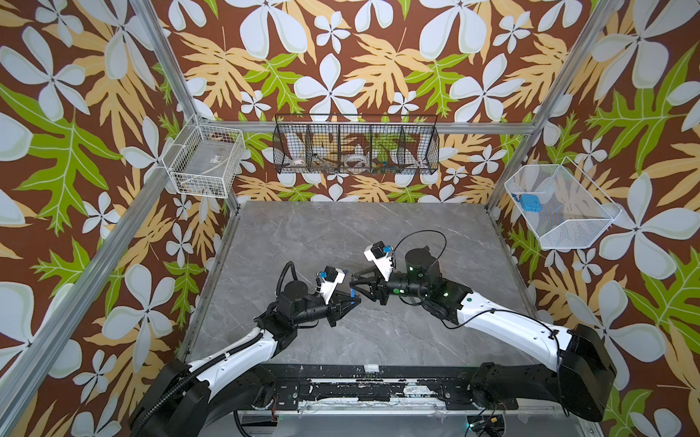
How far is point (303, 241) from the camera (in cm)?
110.9
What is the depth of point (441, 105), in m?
0.905
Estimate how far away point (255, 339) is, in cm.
56.4
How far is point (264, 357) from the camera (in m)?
0.579
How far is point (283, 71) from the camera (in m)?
0.819
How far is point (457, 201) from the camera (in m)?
1.254
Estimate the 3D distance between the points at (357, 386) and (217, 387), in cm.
43.7
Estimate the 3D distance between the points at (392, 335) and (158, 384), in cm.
63.2
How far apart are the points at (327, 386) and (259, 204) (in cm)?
83.0
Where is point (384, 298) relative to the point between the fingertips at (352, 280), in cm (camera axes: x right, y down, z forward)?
7.5, 3.2, -7.3
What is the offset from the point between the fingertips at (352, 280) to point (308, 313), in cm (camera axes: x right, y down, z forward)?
-11.1, 7.7, -3.9
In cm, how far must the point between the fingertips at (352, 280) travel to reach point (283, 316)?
19.6
